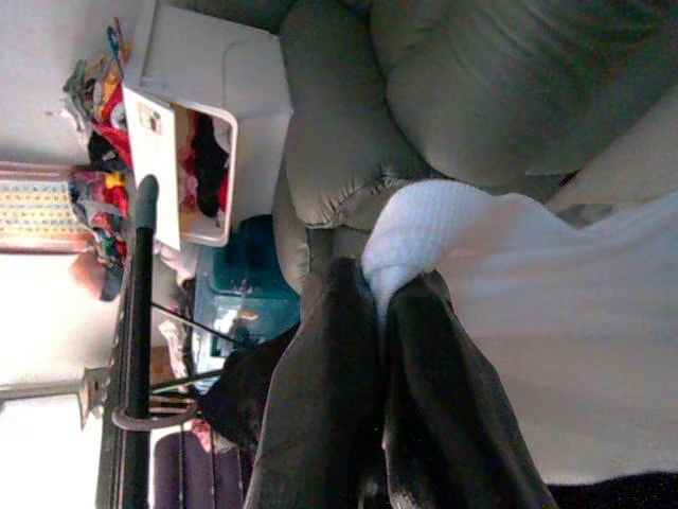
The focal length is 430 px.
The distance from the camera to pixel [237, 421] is 12.4 in.
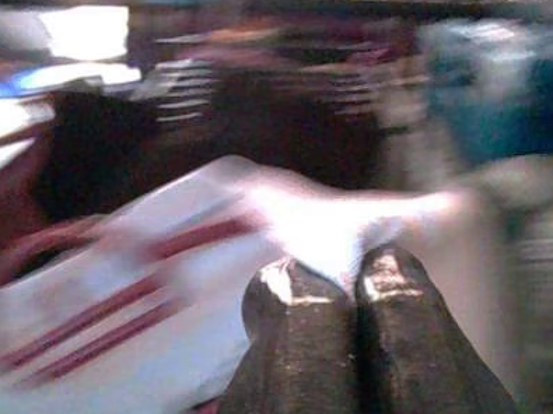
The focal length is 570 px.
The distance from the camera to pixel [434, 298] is 3.0 in.
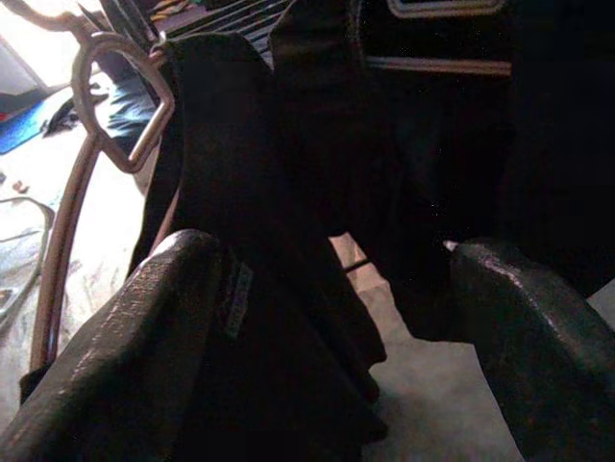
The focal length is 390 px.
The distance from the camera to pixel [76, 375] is 2.2 in.
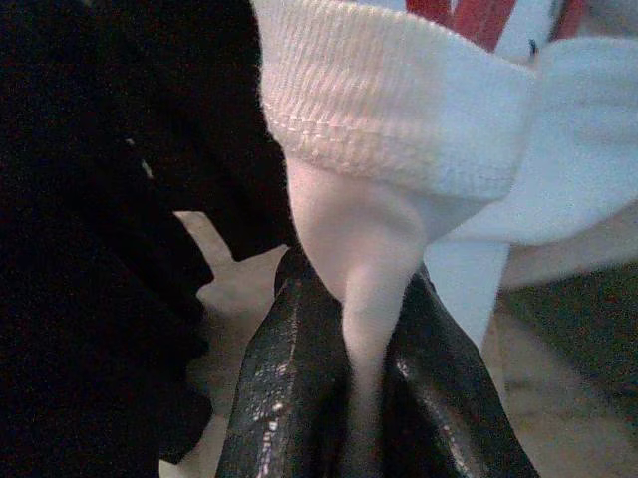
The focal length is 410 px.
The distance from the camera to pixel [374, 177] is 2.1 in.
